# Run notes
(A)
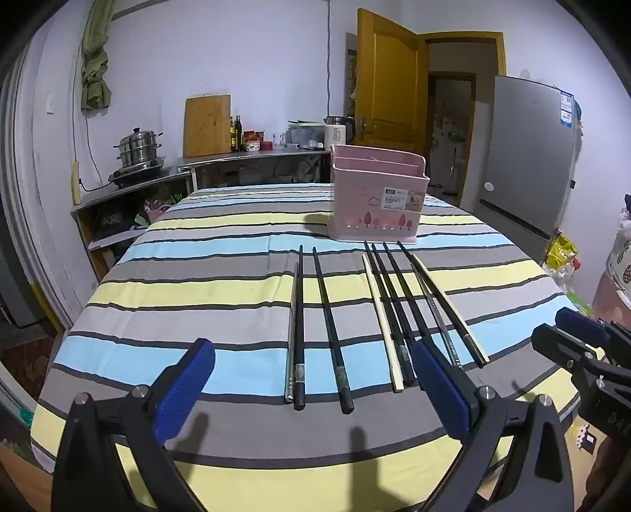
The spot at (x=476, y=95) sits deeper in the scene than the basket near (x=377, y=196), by 154.3 centimeters.
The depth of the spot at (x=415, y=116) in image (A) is 166.6 centimeters.
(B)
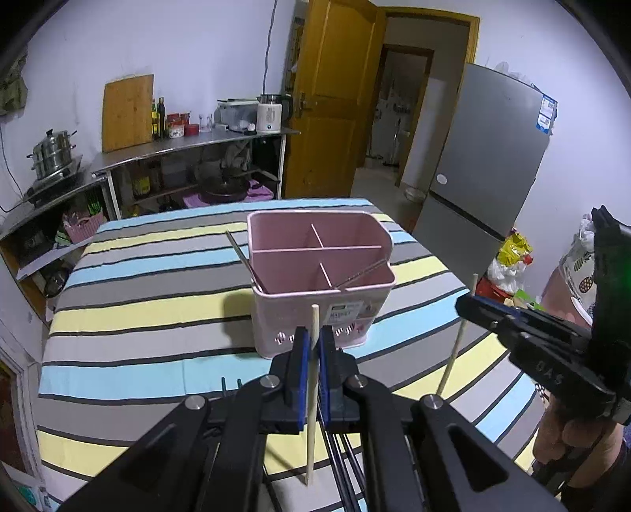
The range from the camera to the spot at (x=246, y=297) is 33.6 centimeters.
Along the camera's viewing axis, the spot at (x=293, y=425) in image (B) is 6.6 centimeters out.
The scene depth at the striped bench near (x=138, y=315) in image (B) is 27.2 centimeters.
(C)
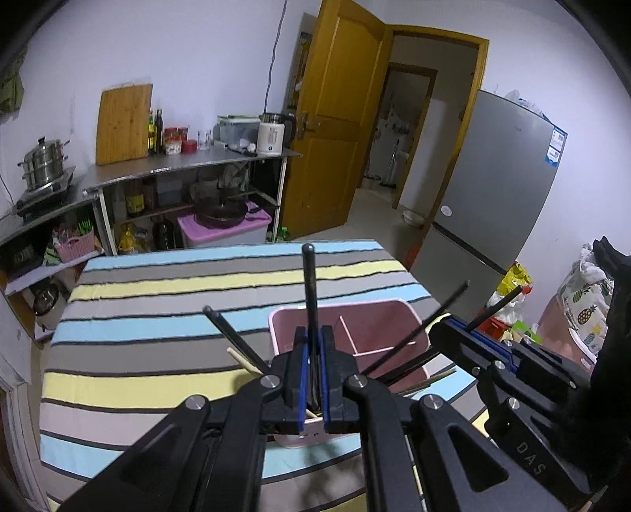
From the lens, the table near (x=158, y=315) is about 32.0 centimeters away.
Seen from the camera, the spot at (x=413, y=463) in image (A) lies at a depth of 11.1 centimeters.
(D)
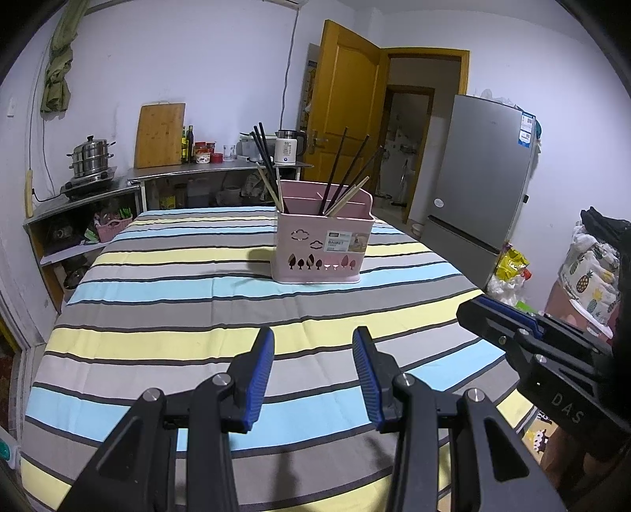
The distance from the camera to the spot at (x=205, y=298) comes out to 30.8 centimeters.
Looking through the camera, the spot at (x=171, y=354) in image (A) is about 18.1 centimeters away.
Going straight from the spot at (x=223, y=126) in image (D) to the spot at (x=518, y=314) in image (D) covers 186.3 centimeters.
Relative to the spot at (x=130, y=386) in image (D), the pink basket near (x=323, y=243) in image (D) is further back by 17.8 centimeters.
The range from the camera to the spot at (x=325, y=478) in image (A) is 10.8 centimeters.
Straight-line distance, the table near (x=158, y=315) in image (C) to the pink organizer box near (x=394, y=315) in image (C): 33.8 centimeters.
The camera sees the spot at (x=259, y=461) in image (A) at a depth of 11.5 centimeters.
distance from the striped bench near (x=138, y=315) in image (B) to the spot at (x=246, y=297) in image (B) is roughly 16.4 centimeters
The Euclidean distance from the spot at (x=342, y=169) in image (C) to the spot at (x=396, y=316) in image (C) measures 179.8 centimeters.
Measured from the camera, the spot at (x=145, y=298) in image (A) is 23.8 centimeters away.
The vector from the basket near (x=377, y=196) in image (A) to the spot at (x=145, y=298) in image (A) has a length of 33.6 centimeters.
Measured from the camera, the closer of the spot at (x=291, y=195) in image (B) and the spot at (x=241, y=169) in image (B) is the spot at (x=241, y=169) in image (B).
